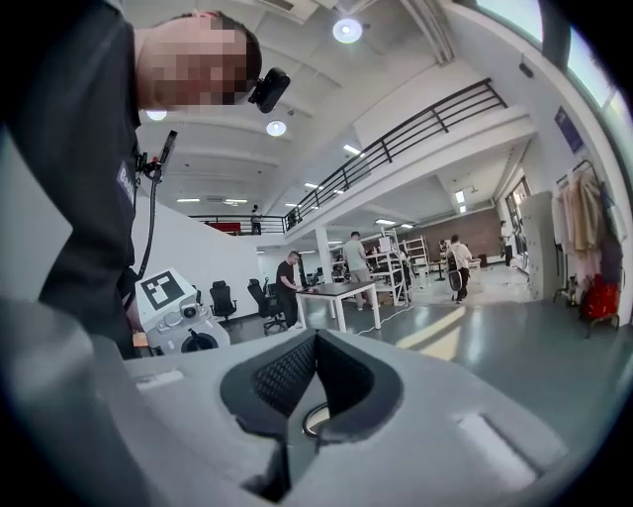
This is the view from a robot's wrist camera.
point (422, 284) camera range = 4.499 metres.
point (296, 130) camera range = 4.253 metres.
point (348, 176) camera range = 3.414 metres.
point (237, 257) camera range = 3.689 metres.
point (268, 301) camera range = 2.652 metres.
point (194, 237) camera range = 3.041 metres.
